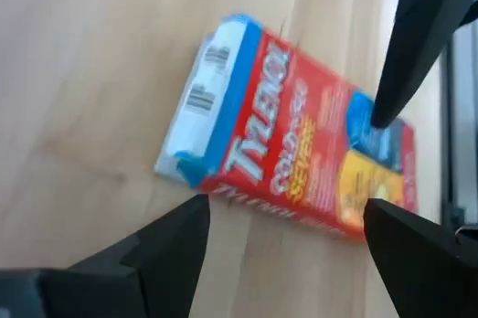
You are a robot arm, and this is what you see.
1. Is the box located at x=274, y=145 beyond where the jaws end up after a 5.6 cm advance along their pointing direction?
no
